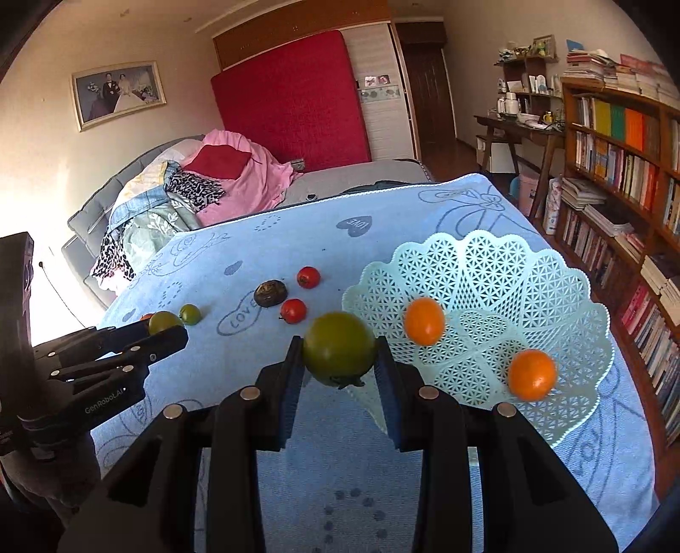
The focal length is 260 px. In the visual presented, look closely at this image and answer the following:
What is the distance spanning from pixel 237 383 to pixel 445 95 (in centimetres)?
573.9

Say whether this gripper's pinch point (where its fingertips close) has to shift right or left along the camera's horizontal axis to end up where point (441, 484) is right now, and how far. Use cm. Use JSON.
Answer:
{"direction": "right", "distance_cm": 2.2}

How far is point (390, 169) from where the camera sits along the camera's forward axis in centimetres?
184.3

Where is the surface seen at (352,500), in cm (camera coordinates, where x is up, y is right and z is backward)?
(-15.0, 1.0, -13.0)

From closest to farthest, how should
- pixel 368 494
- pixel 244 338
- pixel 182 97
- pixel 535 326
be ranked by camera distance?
pixel 368 494 → pixel 535 326 → pixel 244 338 → pixel 182 97

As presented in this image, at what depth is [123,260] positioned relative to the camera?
0.917m

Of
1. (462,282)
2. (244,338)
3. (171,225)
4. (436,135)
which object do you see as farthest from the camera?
(436,135)

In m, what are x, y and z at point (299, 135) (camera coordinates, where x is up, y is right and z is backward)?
(1.689, -0.434, -2.723)

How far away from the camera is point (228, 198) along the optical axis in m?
1.348

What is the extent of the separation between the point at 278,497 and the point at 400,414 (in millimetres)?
154

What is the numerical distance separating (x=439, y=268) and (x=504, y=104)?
88.61 inches

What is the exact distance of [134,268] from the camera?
0.901 meters

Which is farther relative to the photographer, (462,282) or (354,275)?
(354,275)

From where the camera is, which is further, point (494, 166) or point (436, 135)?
point (436, 135)

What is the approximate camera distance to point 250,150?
1.868m

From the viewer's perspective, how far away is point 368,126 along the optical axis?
2814 mm

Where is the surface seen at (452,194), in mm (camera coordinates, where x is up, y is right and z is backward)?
(162, 221, -449)

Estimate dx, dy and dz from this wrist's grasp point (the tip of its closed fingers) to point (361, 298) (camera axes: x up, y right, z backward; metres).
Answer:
(0.020, 0.020, -0.092)

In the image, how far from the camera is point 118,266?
38.69 inches

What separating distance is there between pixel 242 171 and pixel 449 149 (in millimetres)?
3613

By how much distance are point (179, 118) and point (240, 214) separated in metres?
1.916

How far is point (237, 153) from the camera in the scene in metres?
1.746

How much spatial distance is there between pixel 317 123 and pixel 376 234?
111.45 inches

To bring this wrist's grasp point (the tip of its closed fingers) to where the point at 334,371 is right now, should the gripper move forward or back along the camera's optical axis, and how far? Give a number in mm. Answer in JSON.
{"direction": "back", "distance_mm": 30}

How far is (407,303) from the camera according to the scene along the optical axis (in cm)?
24.0

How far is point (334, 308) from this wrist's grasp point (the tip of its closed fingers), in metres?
0.158

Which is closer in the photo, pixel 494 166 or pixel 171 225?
pixel 171 225
